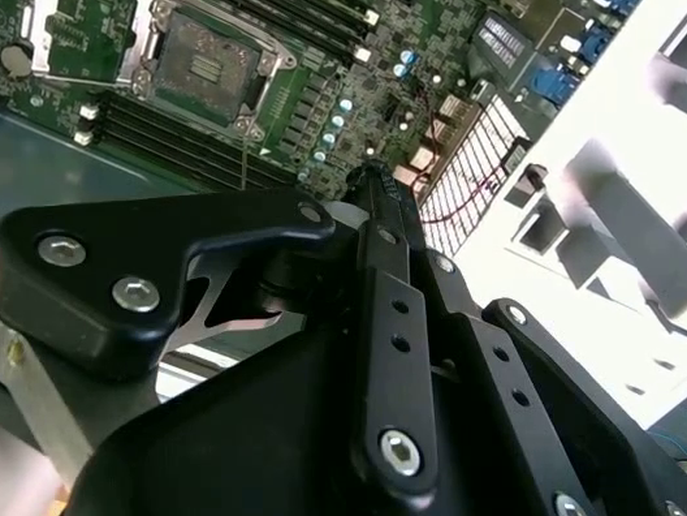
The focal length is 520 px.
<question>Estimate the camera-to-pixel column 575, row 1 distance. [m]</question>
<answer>0.204 m</answer>
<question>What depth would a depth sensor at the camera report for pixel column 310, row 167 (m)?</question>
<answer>0.366 m</answer>
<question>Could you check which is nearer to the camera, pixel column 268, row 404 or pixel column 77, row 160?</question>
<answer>pixel column 268, row 404</answer>
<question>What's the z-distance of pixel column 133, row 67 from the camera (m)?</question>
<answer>0.323 m</answer>
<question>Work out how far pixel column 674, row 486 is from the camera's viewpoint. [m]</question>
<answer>0.086 m</answer>
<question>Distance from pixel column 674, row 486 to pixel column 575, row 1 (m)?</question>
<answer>0.189 m</answer>
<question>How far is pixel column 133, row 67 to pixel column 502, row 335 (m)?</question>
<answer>0.308 m</answer>
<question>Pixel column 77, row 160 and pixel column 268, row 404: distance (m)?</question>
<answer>0.338 m</answer>
